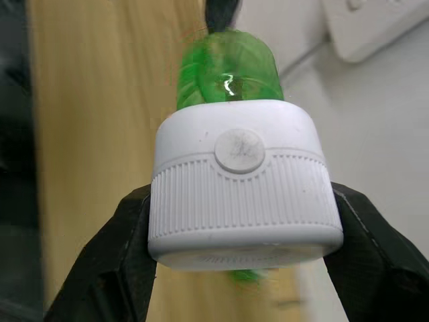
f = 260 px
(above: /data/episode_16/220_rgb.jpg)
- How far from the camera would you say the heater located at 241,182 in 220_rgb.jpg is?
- approximately 0.064 m
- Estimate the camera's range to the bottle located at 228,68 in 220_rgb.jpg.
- approximately 0.099 m
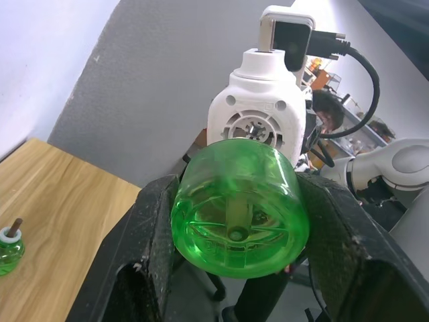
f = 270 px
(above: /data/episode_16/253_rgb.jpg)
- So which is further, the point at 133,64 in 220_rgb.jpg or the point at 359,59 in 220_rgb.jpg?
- the point at 133,64 in 220_rgb.jpg
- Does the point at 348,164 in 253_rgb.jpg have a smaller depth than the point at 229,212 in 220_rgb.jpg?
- nope
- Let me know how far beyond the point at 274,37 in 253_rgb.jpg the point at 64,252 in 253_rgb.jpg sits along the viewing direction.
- approximately 0.151 m
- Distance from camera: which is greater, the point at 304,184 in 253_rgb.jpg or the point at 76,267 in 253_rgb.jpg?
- the point at 76,267 in 253_rgb.jpg
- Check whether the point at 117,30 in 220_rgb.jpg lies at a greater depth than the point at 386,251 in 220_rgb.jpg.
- yep
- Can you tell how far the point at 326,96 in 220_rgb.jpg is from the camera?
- approximately 0.323 m
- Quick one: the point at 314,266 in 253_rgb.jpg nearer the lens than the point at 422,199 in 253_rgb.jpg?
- yep
